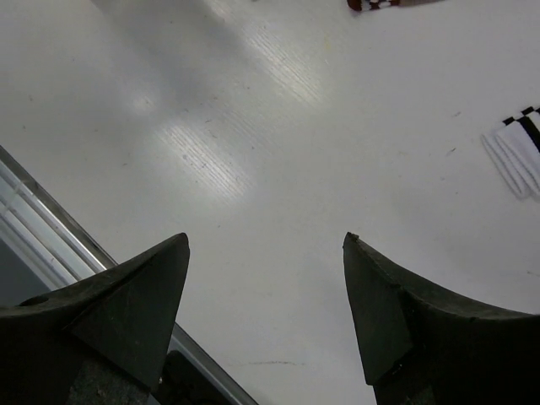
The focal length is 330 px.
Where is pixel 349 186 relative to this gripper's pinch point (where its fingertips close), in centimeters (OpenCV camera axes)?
(8.5, -3.4, 21.2)

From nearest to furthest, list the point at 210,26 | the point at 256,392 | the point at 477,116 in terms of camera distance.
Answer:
the point at 477,116
the point at 210,26
the point at 256,392

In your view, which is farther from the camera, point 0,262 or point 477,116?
point 0,262

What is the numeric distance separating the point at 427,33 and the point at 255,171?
22.7 centimetres

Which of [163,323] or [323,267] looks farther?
[323,267]

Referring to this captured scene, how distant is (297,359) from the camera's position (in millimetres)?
395

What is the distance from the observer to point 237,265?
39.9 cm

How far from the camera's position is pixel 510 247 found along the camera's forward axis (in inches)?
13.07

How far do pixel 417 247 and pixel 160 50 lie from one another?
1.212ft

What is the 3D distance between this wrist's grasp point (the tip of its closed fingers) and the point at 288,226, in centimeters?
23.2

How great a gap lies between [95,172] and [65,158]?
0.163 feet

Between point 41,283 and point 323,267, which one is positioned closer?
point 323,267

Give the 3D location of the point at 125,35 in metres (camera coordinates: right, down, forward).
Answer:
(-0.184, -0.200, 0.399)

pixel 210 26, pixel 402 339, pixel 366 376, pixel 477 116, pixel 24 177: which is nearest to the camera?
pixel 402 339

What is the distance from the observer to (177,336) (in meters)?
0.430

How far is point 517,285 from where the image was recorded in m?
0.334

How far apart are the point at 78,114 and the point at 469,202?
1.562 ft

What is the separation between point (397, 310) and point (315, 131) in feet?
0.983

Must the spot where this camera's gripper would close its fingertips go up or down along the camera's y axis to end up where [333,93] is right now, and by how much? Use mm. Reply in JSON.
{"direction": "up", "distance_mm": 133}

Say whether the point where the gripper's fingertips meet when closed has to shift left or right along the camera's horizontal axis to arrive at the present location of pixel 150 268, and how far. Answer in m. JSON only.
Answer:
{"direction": "left", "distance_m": 0.035}

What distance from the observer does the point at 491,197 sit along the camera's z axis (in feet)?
1.086

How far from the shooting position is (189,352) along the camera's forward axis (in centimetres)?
42.7

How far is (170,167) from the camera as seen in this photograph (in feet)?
1.328

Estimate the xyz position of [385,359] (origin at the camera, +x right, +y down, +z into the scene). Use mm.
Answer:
(30, 44, 91)

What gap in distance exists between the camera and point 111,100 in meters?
0.413

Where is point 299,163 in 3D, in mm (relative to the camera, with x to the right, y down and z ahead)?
(25, -42, 370)

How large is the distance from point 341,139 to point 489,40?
0.168m
